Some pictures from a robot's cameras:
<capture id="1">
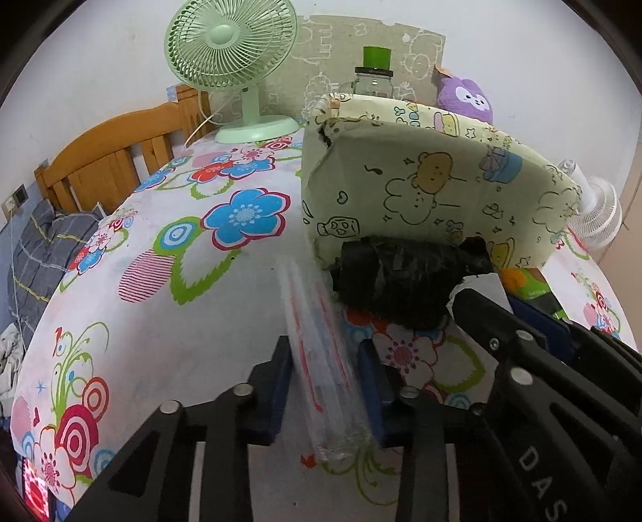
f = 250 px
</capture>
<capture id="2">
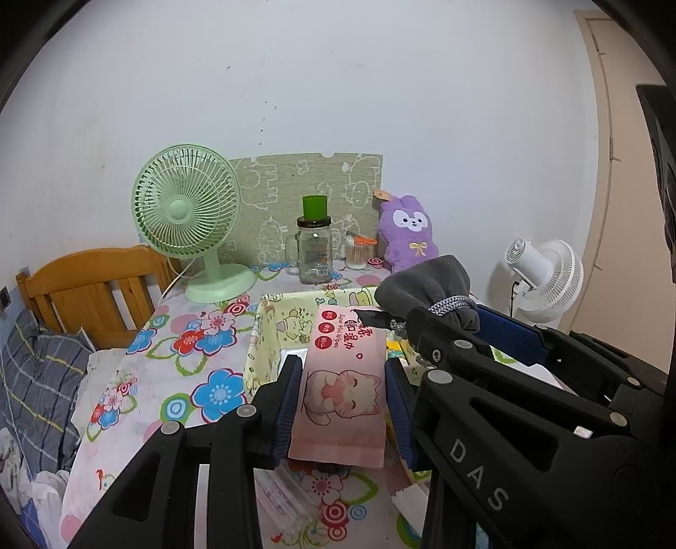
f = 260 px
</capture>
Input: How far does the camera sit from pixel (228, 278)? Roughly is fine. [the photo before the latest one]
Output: 0.16 meters
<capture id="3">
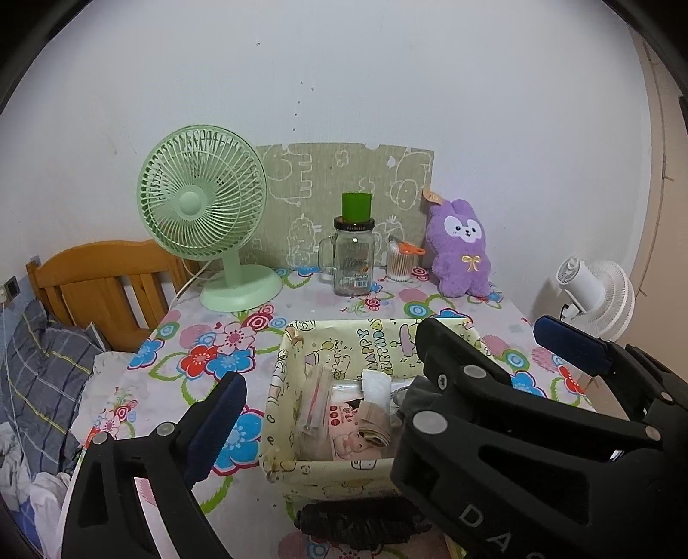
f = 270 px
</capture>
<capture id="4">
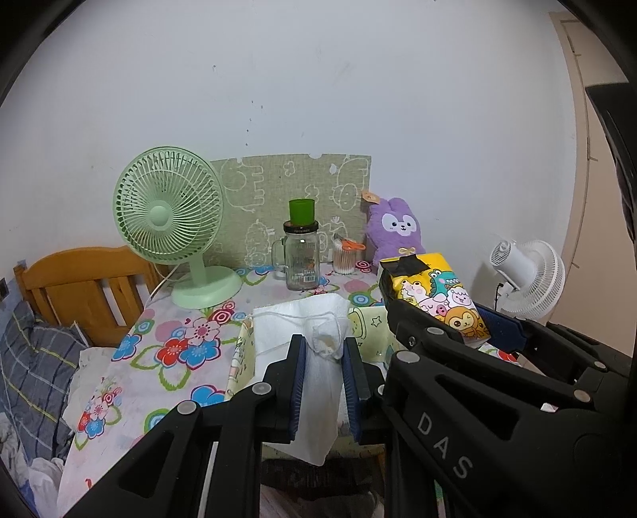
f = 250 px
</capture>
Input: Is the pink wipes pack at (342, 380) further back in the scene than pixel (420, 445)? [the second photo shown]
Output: yep
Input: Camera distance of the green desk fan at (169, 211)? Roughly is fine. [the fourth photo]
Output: 0.32 meters
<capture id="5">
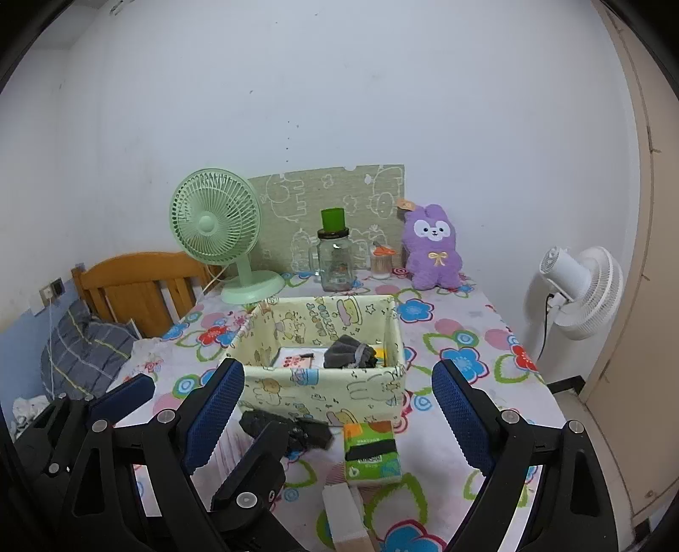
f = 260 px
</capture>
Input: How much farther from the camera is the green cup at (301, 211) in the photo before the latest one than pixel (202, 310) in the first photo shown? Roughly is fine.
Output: 0.32 meters
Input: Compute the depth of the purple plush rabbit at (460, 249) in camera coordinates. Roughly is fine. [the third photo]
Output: 0.48 meters
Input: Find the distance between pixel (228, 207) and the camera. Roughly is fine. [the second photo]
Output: 0.40 meters
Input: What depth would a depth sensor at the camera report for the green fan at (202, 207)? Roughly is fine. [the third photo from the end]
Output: 0.31 meters
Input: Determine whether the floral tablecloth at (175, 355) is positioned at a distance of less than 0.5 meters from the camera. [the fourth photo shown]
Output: yep
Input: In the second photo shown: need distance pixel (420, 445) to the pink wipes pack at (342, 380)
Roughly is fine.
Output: 0.05 meters
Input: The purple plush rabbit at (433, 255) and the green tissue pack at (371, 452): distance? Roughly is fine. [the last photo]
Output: 0.45 meters
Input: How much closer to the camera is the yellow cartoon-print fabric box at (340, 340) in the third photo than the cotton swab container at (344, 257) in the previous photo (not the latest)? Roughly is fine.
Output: 0.30 meters
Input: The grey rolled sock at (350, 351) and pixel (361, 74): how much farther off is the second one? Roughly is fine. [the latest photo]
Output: 0.19 meters
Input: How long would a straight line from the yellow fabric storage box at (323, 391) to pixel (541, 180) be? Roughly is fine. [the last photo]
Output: 0.82 meters
